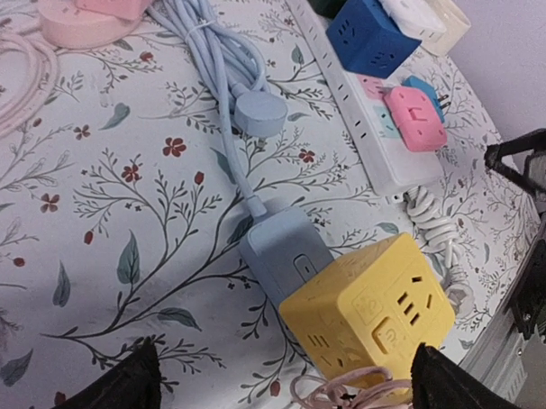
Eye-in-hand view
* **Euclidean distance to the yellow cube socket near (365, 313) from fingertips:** 0.042 m
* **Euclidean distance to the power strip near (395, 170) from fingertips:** 0.191 m
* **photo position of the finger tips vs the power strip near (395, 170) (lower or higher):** lower
